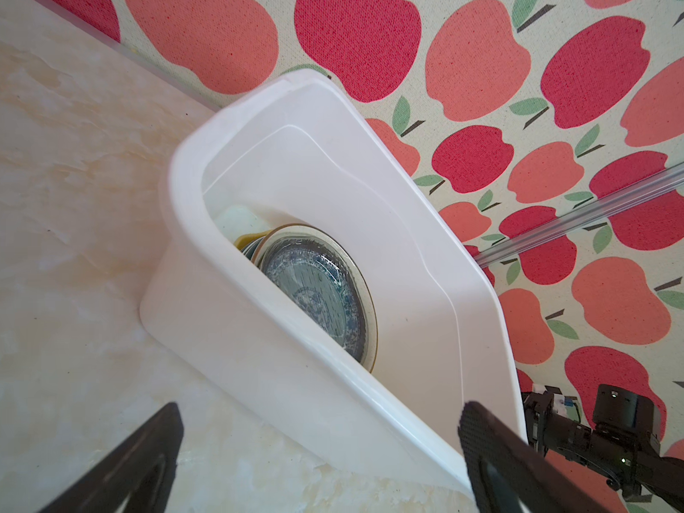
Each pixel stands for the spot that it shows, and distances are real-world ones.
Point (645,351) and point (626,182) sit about 0.35 m from each other.
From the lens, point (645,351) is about 0.63 m away.
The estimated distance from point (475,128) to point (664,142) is 0.41 m.
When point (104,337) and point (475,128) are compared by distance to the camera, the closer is point (104,337).
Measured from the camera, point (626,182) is 0.70 m away.
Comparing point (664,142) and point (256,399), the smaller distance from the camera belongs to point (256,399).
